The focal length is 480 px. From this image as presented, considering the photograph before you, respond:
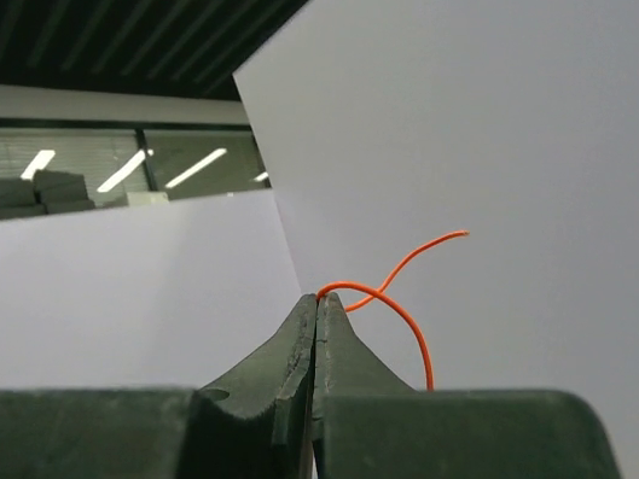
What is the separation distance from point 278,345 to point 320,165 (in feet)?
2.615

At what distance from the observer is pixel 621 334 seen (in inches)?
22.27

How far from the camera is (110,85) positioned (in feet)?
14.274

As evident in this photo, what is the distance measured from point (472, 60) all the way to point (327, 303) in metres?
0.593

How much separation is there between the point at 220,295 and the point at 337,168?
316mm

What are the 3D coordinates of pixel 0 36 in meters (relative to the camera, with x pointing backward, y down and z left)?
(-3.568, -1.491, 2.342)

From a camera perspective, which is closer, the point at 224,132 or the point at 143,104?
the point at 143,104

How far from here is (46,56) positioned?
3.855 metres

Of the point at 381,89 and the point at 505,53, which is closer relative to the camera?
the point at 505,53

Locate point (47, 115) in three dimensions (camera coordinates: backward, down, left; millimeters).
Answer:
(-4081, -1049, 2290)

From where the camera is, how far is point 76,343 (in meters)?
0.730

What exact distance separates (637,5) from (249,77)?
2.257 feet

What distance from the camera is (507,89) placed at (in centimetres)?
60.3

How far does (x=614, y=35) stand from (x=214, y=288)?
2.328 feet

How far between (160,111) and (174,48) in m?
0.730

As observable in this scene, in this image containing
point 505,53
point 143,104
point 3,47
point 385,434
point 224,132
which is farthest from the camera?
point 224,132

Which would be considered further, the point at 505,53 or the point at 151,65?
the point at 151,65

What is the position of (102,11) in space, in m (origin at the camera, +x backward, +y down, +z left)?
(-3.562, -1.686, 1.603)

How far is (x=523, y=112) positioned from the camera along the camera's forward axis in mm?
595

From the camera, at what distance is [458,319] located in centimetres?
73.3

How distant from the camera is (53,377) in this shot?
699 millimetres

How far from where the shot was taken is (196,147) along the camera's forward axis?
4784mm

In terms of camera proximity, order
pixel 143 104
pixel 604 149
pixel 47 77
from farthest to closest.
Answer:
pixel 143 104
pixel 47 77
pixel 604 149
